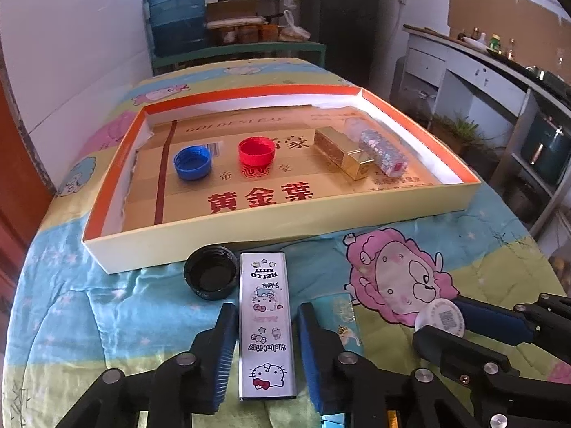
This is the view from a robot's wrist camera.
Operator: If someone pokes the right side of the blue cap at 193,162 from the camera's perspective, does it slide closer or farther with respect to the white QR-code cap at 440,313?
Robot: farther
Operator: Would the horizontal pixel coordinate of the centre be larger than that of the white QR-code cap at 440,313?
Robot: no
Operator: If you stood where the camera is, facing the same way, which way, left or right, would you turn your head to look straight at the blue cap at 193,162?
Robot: left
